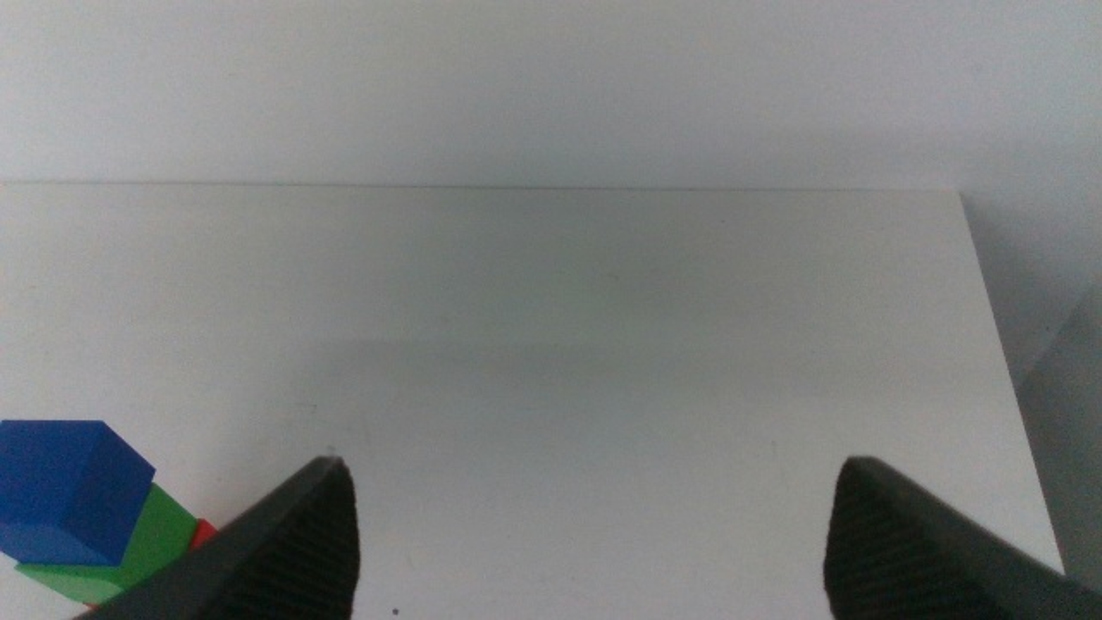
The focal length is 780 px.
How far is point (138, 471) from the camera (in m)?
0.380
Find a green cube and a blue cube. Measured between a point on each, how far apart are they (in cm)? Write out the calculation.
Green cube: at (90, 584), depth ≈ 38.0 cm
Blue cube: at (74, 474), depth ≈ 34.5 cm
Difference across the image ≈ 6.3 cm
Depth difference = 38.0 − 34.5 = 3.5 cm
Distance = √(difference across the image² + depth difference²) = √(6.3² + 3.5²) = 7.2 cm
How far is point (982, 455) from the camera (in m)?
0.480
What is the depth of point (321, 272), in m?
0.609
